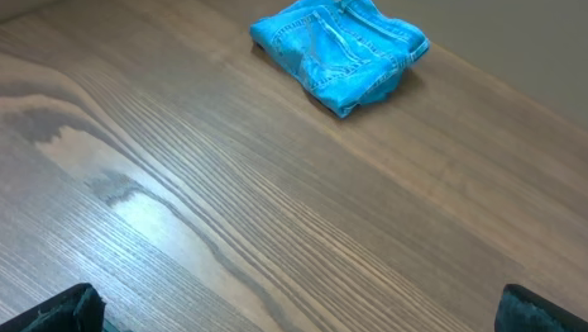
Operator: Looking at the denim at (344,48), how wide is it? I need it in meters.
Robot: around 0.219 meters
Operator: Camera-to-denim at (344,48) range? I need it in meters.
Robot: around 0.654 meters
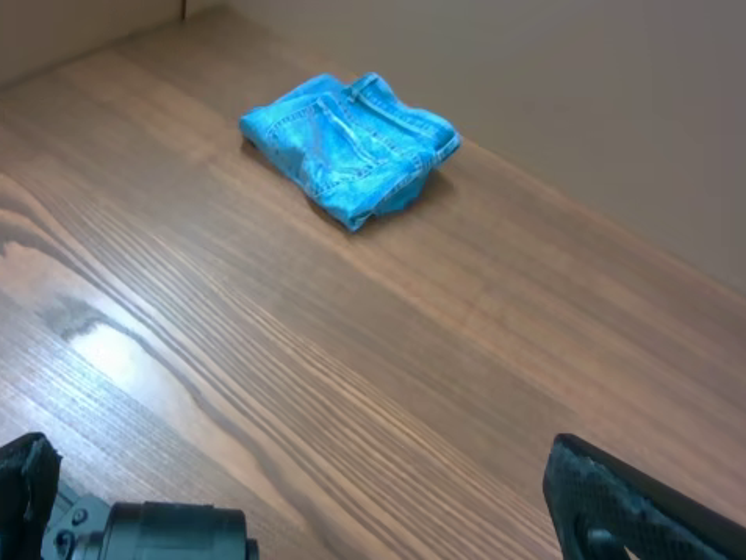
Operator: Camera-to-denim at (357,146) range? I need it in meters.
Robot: around 0.656 meters
